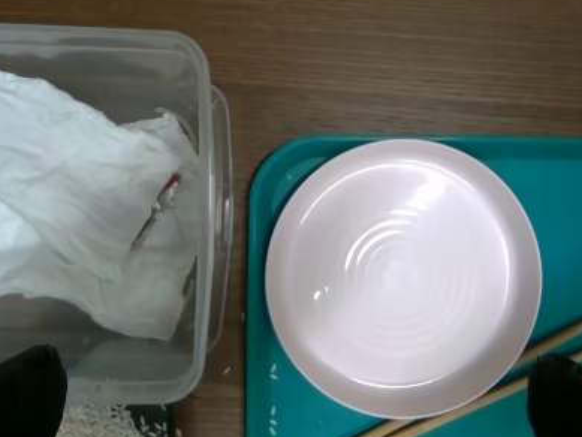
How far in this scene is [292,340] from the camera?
33.1 centimetres

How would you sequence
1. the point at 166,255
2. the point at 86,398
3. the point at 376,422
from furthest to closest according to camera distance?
1. the point at 376,422
2. the point at 166,255
3. the point at 86,398

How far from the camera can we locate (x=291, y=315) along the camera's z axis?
0.335 meters

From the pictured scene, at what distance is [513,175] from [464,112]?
58mm

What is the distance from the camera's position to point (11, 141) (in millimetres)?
288

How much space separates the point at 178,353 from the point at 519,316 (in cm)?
23.1

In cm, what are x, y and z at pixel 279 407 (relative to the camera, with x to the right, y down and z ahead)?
(-0.8, 13.3, 34.5)

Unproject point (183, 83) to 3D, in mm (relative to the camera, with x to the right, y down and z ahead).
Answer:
(-71, -90, 320)

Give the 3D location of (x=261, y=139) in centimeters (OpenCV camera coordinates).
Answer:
(-2.1, -5.6, 34.5)

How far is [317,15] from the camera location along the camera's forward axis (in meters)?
0.344

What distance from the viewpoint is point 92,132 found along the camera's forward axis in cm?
29.3

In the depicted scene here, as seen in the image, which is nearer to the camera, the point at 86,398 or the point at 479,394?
the point at 86,398

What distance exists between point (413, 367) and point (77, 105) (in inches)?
10.96

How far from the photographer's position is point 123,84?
323mm

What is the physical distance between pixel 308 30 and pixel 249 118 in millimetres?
77

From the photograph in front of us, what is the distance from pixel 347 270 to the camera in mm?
341

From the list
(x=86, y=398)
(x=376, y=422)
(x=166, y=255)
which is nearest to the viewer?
(x=86, y=398)

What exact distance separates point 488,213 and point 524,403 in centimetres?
13.9

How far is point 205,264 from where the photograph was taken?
27.5 centimetres

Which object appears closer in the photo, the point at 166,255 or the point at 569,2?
the point at 166,255

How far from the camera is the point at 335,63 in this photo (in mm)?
345

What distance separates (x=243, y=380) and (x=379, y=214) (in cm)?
15.1

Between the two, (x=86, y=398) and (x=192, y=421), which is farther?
(x=192, y=421)
